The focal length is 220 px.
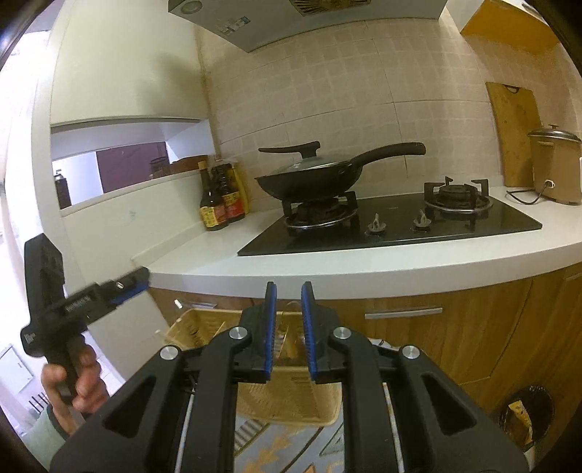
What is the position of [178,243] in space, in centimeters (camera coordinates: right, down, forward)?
(-40.1, 2.3, 73.5)

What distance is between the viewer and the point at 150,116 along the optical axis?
625 mm

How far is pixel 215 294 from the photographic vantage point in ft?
1.566

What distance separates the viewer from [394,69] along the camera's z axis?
0.619 metres

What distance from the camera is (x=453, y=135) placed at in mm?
637

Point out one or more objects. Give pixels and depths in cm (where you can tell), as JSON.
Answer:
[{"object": "wooden cutting board", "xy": [515, 135]}, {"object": "black hob", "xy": [393, 226], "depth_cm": 46.0}, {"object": "rice cooker", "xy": [555, 167]}, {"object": "lidded black wok", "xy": [309, 178], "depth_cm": 51.0}]

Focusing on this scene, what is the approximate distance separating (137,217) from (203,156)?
47.9 cm

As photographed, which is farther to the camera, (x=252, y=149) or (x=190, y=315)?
(x=252, y=149)

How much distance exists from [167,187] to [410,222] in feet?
2.564

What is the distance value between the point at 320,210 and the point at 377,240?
24.7 centimetres

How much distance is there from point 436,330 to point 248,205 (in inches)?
36.01

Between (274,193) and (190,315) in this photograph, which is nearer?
(190,315)

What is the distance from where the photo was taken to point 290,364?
0.168 metres

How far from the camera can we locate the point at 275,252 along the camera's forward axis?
0.479m

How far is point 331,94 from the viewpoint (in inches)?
29.51

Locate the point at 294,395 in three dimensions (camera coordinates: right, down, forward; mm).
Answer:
(4, 157, 182)

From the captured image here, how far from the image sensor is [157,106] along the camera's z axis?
0.642 metres

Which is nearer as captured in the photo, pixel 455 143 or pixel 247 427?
pixel 247 427
